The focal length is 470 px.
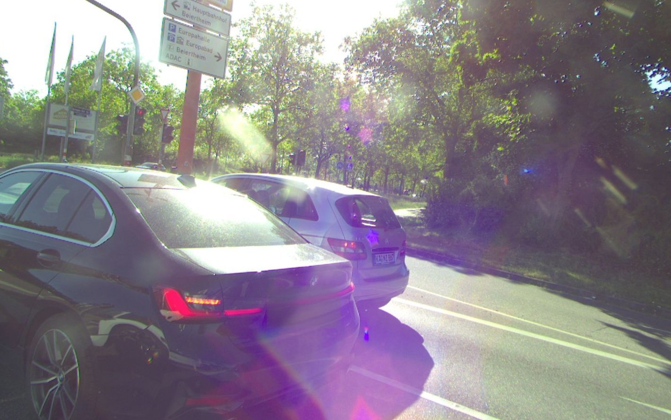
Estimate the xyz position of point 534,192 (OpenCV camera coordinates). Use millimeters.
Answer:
(7377, -631, 17130)

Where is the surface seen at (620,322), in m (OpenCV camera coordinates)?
(4.82, 1.82, 7.82)

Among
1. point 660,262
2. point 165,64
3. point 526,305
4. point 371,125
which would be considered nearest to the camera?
point 526,305

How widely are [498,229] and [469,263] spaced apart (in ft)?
12.0

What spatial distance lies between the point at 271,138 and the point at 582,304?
95.0ft

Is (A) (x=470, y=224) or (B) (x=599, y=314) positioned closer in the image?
(B) (x=599, y=314)

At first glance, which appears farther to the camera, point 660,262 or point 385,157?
point 385,157

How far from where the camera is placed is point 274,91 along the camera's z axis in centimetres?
3288

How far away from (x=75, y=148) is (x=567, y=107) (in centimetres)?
7164

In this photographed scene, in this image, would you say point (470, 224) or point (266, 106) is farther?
point (266, 106)

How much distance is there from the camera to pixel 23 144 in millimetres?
61413

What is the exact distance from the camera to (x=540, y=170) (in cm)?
1651

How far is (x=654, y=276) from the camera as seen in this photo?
1136 cm

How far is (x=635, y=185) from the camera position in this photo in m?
13.7

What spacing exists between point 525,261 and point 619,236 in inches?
96.3

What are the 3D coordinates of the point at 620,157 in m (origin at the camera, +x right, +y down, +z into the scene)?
(9.75, -1.72, 15.61)

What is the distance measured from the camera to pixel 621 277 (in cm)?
1140

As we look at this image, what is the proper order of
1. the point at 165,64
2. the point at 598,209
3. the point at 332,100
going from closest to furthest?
the point at 165,64, the point at 598,209, the point at 332,100

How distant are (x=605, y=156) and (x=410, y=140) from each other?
45.1ft

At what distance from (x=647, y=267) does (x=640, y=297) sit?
2281mm

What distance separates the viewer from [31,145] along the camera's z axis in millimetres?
62544

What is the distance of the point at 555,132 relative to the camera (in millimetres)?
12960

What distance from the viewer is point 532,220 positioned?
580 inches
